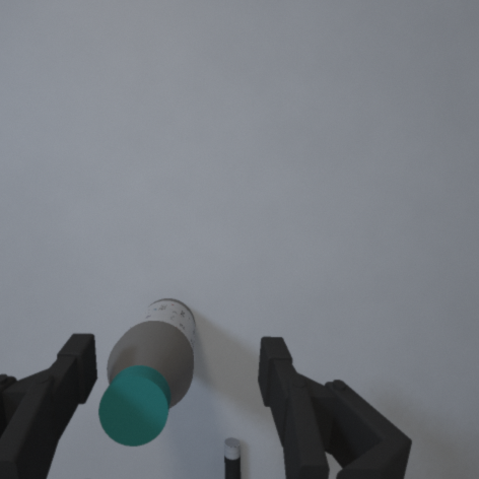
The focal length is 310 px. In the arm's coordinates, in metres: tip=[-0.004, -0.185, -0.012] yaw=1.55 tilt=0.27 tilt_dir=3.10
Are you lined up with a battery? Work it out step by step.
Battery: pixel (232, 462)
Going straight down, the gripper lands at: (181, 340)
Gap right in the image: about 0.043 m
Gap up in the image: about -0.131 m
Image right, in the arm's axes = (cos(yaw), sin(yaw)) = (cos(1.55), sin(1.55)) = (0.021, 1.000)
Image up, in the arm's axes = (-sin(yaw), cos(yaw)) = (-1.000, 0.021)
Move = gap right * image right + gap up * image up = 0.043 * (0.021, 1.000) + (-0.131) * (-1.000, 0.021) = (0.132, 0.040) m
Target = tip + move = (-0.004, -0.185) + (0.132, 0.040) = (0.128, -0.145) m
Length of the move = sqrt(0.132^2 + 0.040^2) = 0.138 m
Lined up (within 0.02 m)? 0.138 >= 0.02, so no
